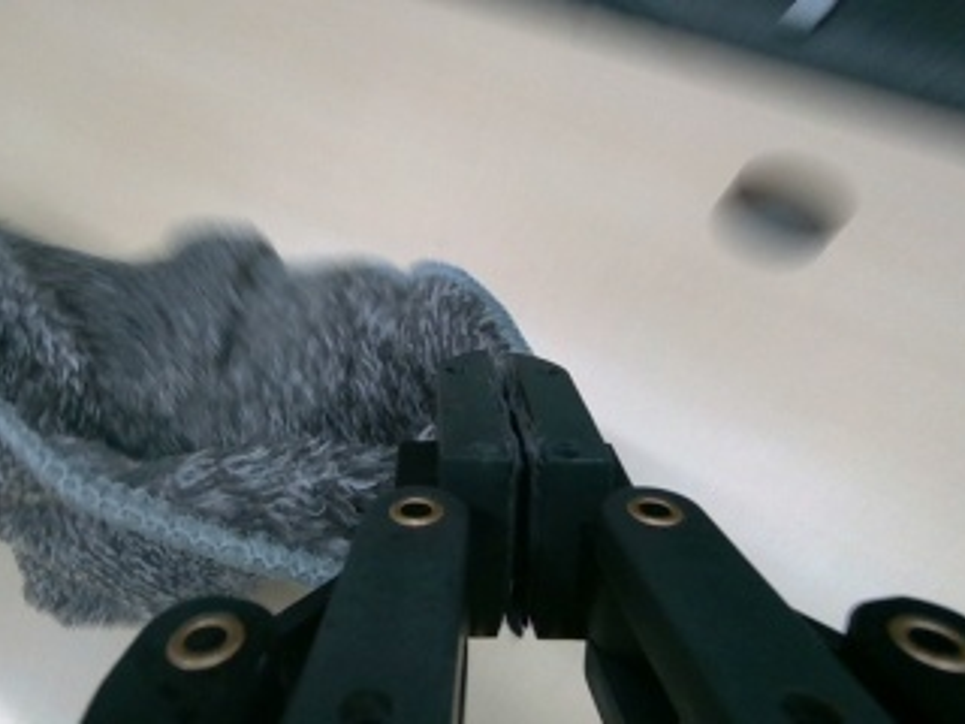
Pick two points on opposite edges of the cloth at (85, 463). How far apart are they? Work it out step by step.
Actual size ≈ 12.9 cm
Endpoints: (41, 608), (149, 262)
Apparent size = √((149 - 41)² + (608 - 262)²) = 362 px
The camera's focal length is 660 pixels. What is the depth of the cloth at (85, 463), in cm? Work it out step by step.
Depth = focal length · actual size / apparent size = 660 · 12.9 / 362 = 23.5 cm
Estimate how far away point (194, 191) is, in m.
0.317
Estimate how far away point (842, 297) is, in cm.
27.1
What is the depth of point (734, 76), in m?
0.353
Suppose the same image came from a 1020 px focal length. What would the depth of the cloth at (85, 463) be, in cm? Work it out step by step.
Depth = focal length · actual size / apparent size = 1020 · 12.9 / 362 = 36.3 cm
